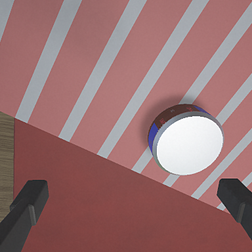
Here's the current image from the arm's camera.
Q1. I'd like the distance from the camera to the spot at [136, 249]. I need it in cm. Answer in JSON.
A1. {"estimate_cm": 35.4}

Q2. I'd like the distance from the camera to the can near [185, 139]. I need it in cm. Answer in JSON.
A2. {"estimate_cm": 22.8}

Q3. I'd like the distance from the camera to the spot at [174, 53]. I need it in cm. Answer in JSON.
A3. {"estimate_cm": 22.2}

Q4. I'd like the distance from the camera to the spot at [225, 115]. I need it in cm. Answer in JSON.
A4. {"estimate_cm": 26.1}

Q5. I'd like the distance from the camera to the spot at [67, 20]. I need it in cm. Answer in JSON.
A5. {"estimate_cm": 19.8}

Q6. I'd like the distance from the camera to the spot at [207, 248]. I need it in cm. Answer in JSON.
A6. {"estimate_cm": 37.3}

